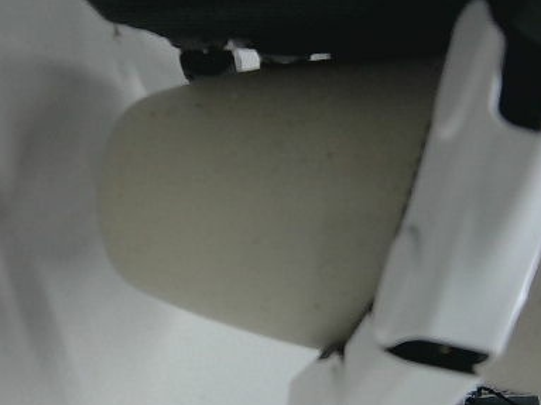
> Calculate the distance from pixel column 339, row 38 to pixel column 454, row 65. [millimeters]
28
> What's the camera's distance to pixel column 302, row 48? [millimeters]
114
> What's the front-to-back distance from pixel column 454, row 65 to pixel column 16, row 62, relative to the camera? [millimeters]
89
> How far would I have to move to get from pixel column 194, row 246 to pixel column 404, row 110 in a straight line? [millimeters]
47
> What distance is pixel column 329, row 280 from the camera at? [millimeters]
115
